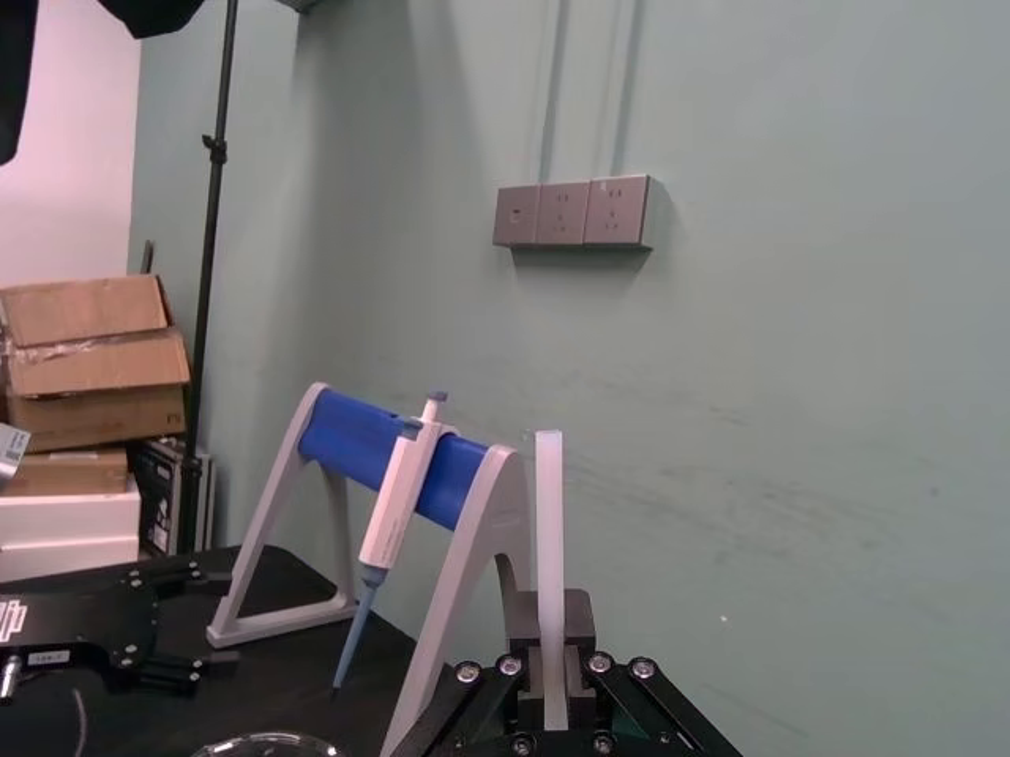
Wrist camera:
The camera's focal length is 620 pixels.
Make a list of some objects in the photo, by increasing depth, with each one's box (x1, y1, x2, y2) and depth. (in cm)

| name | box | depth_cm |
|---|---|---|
| white pipette | [333, 393, 456, 691] | 48.5 |
| grey wall socket | [584, 175, 653, 248] | 78.5 |
| grey wall socket | [537, 181, 590, 246] | 84.4 |
| grey wall socket | [492, 185, 540, 248] | 89.9 |
| white foam box | [0, 478, 140, 582] | 146.6 |
| cardboard box | [2, 449, 128, 497] | 157.6 |
| cardboard box | [0, 276, 189, 451] | 157.6 |

